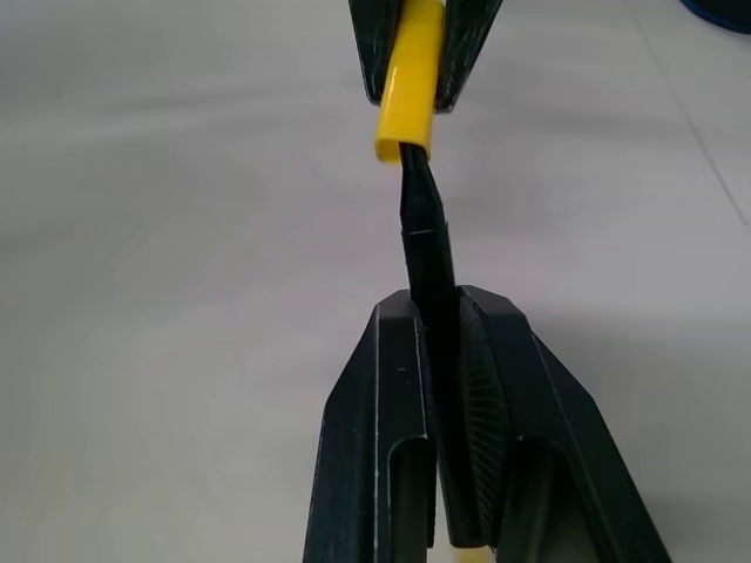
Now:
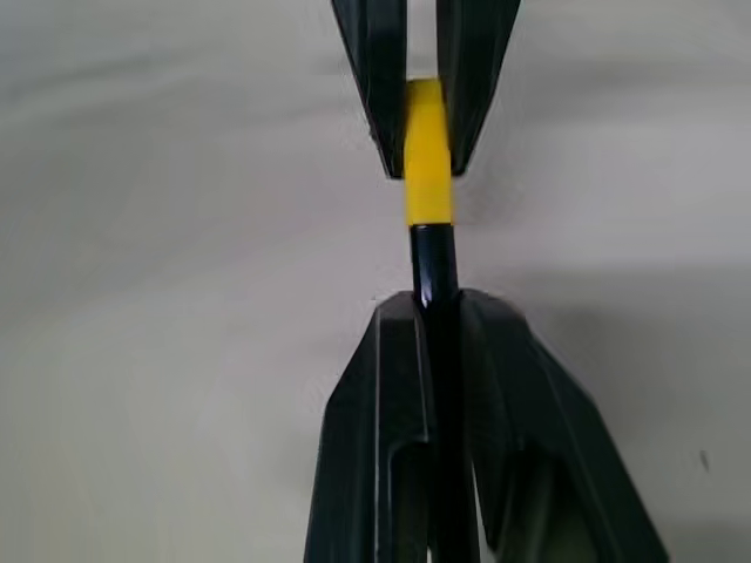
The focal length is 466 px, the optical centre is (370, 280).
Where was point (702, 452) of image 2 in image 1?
hidden
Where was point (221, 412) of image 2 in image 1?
[220, 373]
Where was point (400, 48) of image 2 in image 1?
moved
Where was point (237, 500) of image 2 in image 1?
[229, 442]
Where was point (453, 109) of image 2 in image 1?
moved
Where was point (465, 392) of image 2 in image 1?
on the gripper
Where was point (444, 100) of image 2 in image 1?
moved
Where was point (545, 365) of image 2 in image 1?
on the gripper
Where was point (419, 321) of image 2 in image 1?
on the gripper
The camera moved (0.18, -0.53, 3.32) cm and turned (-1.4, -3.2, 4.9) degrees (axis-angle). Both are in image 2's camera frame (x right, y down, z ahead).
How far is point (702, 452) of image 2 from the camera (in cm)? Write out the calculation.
In image 1: hidden, so can't triangulate
Depth by eye ≈ 12.4 cm
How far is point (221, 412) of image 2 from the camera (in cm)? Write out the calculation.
In image 1: (220, 373)
Lens distortion: small
With the camera's turn undone = (220, 373) rotated by (1.4, 3.2, -4.9) degrees = (257, 371)
Disparity in y = 371 − 412 = -41 px
Pixels from centre = 371 − 280 = 91 px
Depth = (focal length × move down − pixels from centre × move ahead) / disparity = (466 × (-0.53) − 91 × 3.32) / (-41) = (-246.98 − 302.12) / (-41) = -549.1 / (-41) = 13.4 cm
